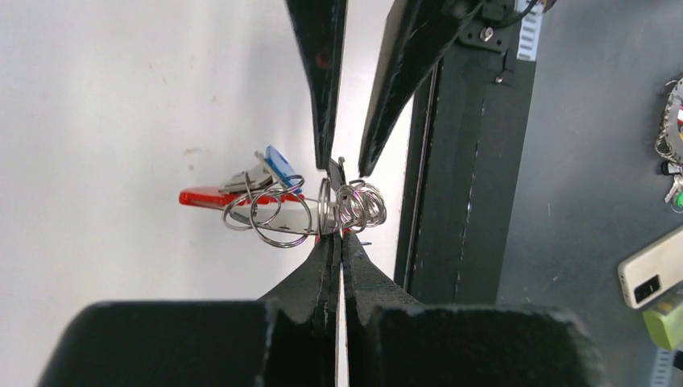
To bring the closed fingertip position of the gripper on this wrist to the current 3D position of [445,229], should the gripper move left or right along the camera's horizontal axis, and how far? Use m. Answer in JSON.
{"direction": "right", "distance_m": 0.126}

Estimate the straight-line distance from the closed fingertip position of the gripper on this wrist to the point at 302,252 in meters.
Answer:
0.25

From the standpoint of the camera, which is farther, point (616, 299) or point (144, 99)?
point (616, 299)

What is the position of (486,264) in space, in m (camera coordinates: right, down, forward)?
(0.183, 0.088, 0.456)

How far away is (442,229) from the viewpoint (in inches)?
17.08

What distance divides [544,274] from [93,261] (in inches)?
21.64

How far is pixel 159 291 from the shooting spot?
0.36 m

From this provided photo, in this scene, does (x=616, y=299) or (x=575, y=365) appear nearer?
(x=575, y=365)

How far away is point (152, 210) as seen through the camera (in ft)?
1.14

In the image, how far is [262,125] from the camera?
362 mm

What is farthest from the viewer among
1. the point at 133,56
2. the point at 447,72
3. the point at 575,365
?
the point at 447,72

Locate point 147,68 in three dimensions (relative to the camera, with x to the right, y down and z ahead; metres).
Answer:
(-0.188, -0.122, 0.329)

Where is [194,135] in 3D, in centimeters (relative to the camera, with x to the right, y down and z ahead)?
(-15.1, -6.1, 34.7)

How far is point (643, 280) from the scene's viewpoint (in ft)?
1.73

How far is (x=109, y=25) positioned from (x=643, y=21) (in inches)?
25.48

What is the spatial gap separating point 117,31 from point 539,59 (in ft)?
1.54

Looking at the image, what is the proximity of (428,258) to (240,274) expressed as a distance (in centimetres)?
22.3

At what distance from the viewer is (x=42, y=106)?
1.024 feet

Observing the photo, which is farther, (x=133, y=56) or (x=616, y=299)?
(x=616, y=299)

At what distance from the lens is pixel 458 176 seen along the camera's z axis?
0.43 m

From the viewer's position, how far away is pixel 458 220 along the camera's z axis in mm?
437

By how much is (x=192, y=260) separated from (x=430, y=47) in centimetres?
34.0

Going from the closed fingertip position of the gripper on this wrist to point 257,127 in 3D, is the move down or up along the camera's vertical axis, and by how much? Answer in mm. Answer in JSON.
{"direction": "up", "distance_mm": 89}

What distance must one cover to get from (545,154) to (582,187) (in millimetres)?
83

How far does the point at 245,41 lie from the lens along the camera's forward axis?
34.7 cm

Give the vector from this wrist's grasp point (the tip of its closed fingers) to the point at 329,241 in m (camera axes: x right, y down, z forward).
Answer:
(-0.005, -0.002, -0.022)

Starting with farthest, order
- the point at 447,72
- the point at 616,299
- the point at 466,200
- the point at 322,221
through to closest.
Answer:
the point at 616,299, the point at 466,200, the point at 447,72, the point at 322,221
